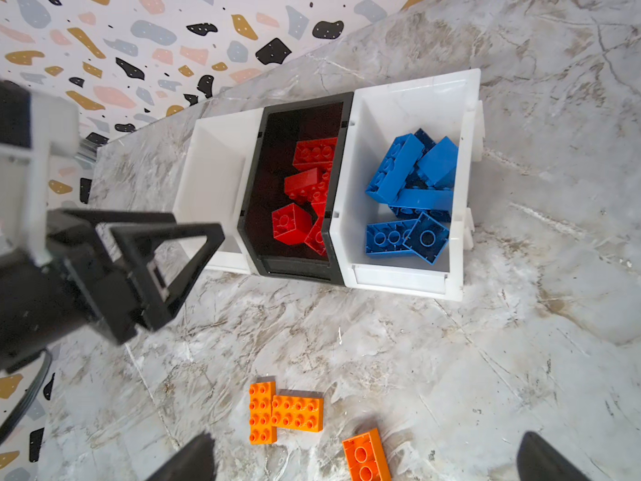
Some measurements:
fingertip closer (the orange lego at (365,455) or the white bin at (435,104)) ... The orange lego
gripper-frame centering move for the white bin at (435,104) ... 0.069 m right, then 0.089 m up
